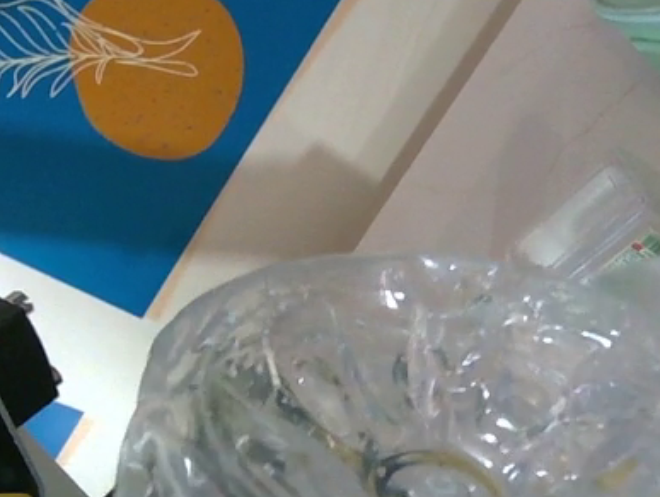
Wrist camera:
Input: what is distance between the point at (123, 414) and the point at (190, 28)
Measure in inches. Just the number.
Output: 15.8
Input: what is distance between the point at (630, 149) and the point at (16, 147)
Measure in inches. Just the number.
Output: 19.6
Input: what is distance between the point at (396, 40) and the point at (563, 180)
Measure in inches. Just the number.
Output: 11.0
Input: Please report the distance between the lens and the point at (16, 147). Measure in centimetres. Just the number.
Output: 59.3
